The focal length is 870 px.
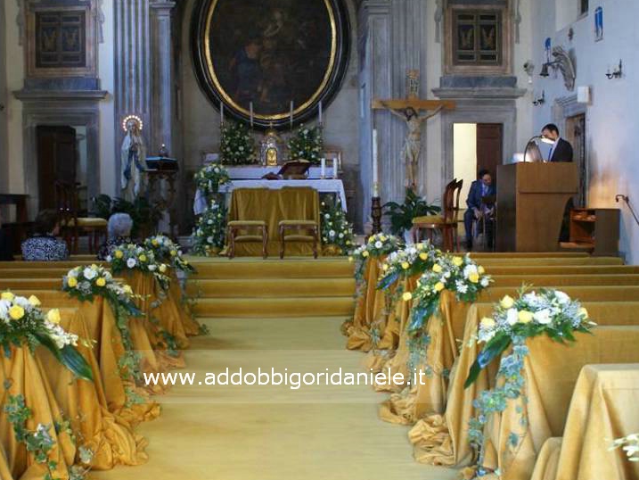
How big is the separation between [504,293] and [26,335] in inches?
109

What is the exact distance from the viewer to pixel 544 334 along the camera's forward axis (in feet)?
11.5

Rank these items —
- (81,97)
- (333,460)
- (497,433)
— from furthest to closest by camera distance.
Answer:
(81,97)
(333,460)
(497,433)

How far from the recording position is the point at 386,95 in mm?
13762

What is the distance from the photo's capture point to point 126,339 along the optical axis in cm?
531

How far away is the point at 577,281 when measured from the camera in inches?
221

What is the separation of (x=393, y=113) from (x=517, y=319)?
411 inches

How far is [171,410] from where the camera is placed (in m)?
5.13

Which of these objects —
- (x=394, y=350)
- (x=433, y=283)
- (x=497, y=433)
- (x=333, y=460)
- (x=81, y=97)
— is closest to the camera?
(x=497, y=433)

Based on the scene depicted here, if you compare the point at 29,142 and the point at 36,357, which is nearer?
the point at 36,357

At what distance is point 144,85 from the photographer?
13308mm

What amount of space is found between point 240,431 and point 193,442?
11.9 inches

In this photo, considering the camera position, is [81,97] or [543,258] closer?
[543,258]

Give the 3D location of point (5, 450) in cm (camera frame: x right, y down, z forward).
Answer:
(-127, 85, 346)

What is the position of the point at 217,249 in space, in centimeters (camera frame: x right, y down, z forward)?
(-133, 12, 1130)

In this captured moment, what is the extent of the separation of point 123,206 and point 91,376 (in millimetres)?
8344

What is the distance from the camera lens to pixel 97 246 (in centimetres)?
1194

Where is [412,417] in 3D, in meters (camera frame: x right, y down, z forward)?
(0.52, 0.99, 4.86)

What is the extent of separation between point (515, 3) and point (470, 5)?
0.71 meters

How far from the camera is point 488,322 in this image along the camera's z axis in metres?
3.56

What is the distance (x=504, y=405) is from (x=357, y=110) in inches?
484

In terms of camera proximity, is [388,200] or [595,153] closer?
[595,153]

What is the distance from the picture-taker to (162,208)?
41.4 ft
